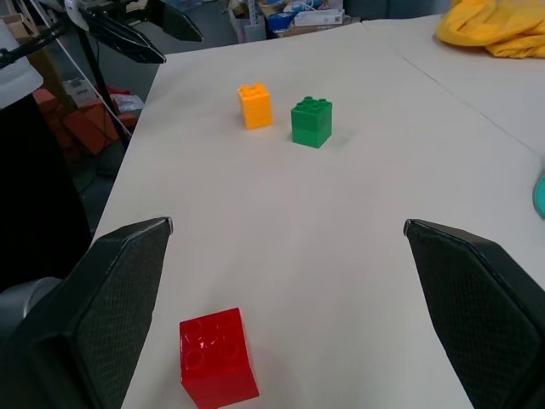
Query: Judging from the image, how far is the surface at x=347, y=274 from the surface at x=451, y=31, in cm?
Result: approx. 48.5 centimeters
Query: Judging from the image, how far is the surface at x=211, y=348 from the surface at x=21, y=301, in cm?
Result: approx. 30.2 centimeters
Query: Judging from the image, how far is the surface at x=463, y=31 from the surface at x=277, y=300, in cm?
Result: approx. 52.3 centimeters
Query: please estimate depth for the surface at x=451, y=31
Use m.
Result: approx. 0.507 meters
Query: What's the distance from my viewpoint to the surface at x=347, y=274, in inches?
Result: approx. 8.4 inches
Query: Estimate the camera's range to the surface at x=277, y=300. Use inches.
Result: approx. 8.1 inches
